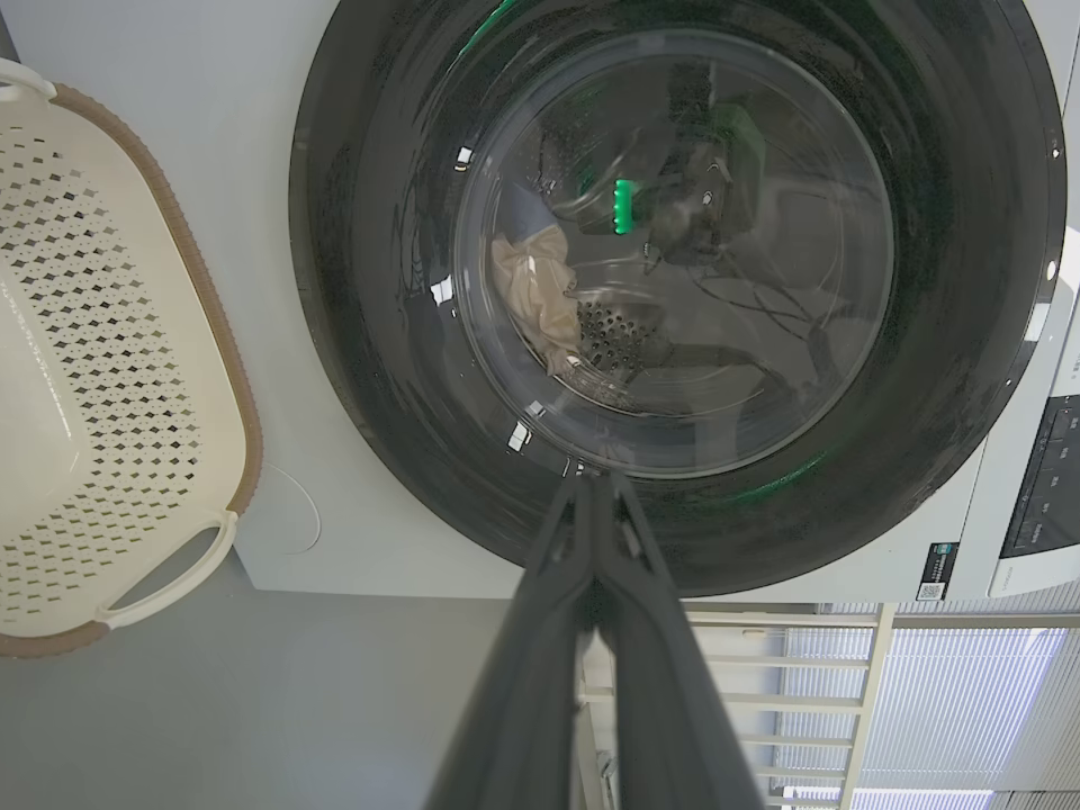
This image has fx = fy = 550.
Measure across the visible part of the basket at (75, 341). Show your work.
Physical size ≈ 31.2 cm
Edge pixels: (75, 92), (75, 647)
Size in pixels = 647 − 92 = 555 px
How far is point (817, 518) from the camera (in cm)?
39.3
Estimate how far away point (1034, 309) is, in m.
0.310
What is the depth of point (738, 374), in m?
0.417
